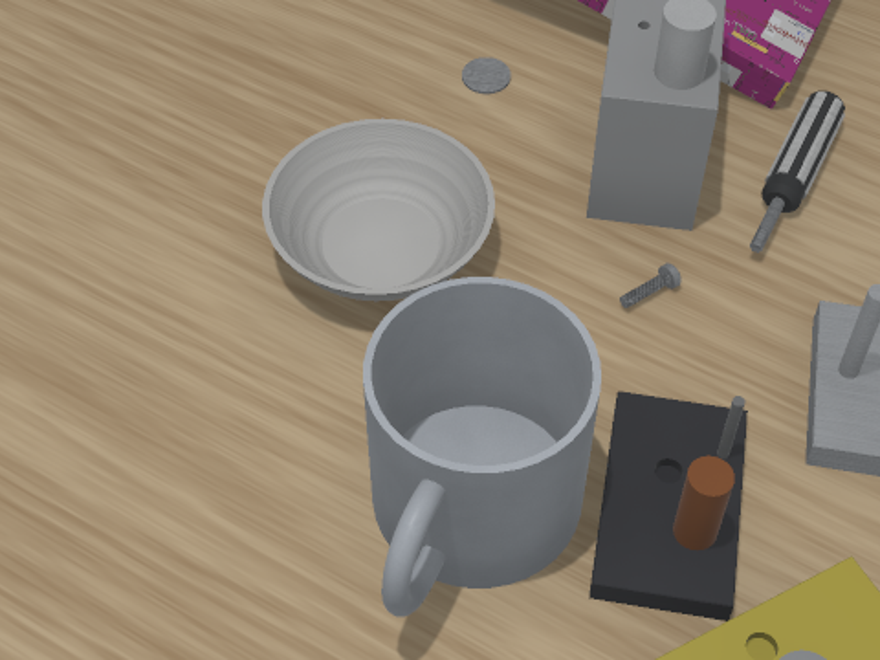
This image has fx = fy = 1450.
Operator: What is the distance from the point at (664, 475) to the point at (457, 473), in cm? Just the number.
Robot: 12
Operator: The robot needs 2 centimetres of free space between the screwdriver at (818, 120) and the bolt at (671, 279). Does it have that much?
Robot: Yes
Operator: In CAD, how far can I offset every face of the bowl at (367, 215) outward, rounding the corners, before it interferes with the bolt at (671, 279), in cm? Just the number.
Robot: 7
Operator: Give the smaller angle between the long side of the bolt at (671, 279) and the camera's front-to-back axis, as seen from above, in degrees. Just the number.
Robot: 56
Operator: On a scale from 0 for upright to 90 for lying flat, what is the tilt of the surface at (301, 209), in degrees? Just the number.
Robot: 40
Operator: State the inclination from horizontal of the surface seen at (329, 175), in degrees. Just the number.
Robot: 52
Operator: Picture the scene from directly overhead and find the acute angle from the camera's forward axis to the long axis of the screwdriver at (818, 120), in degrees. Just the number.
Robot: 27
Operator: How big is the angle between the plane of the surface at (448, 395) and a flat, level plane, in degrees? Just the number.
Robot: 90
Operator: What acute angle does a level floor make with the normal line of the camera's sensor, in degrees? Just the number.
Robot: 54
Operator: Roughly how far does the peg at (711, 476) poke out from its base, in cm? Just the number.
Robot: 4
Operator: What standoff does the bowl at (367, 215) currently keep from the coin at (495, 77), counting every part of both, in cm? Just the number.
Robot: 7
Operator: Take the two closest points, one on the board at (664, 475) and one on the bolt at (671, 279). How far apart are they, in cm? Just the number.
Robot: 5
